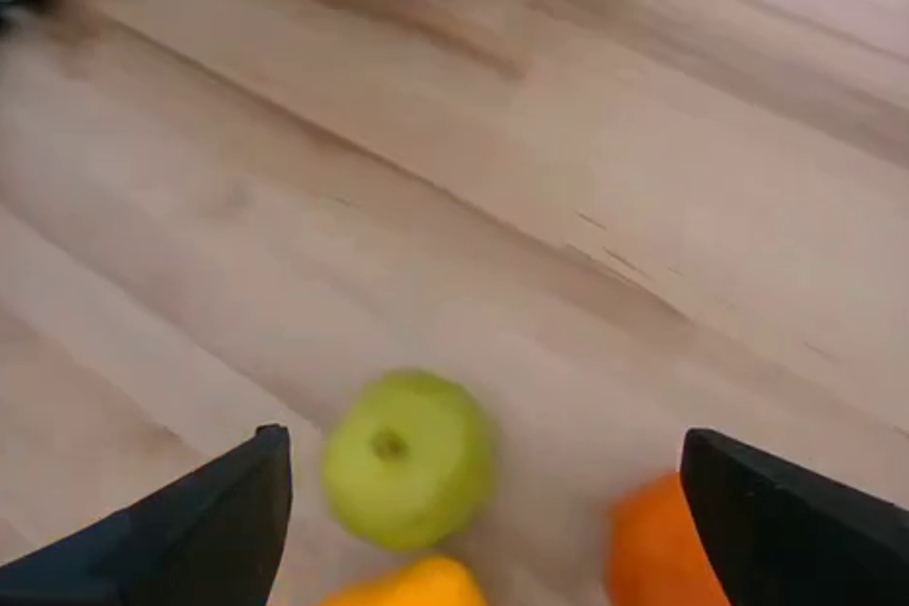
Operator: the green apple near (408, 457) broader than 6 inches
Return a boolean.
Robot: false
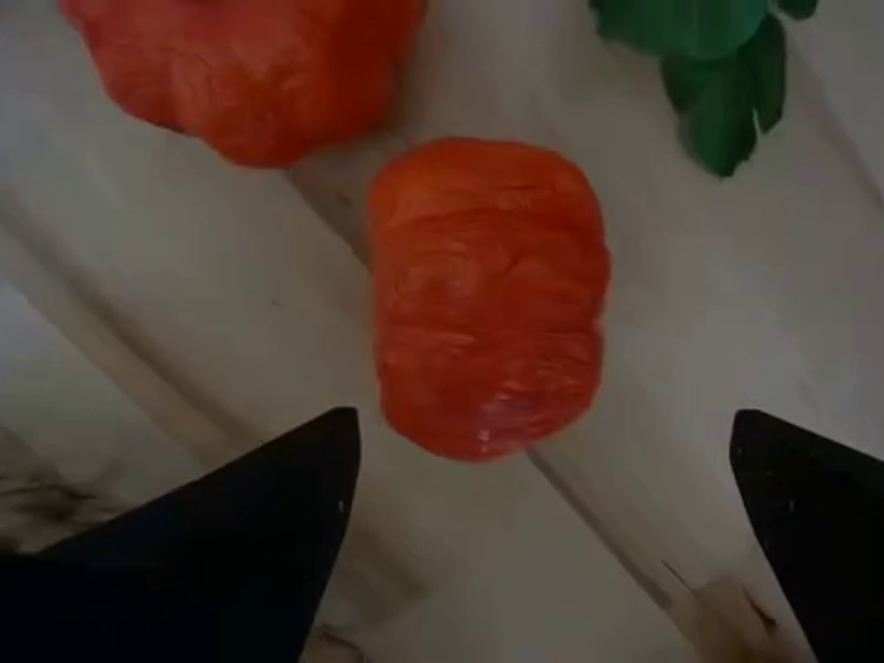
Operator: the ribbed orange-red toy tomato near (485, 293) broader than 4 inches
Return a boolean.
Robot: false
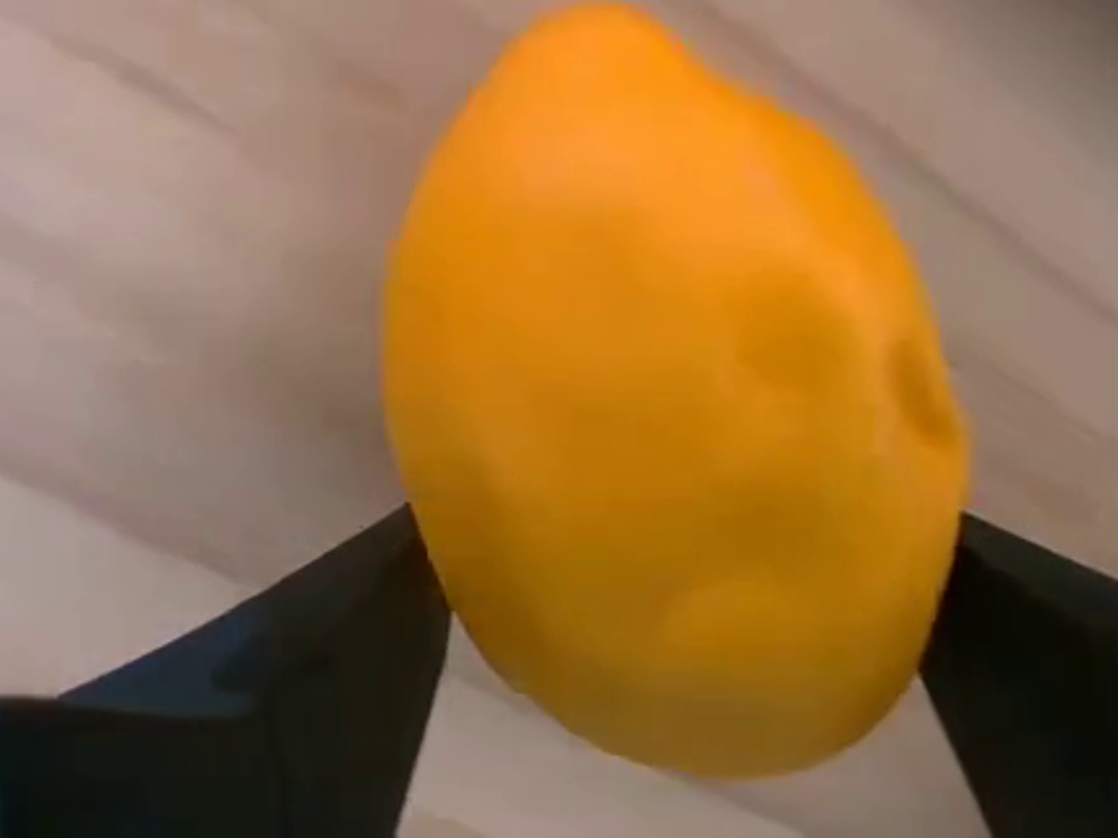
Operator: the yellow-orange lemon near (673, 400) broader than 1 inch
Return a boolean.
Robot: true
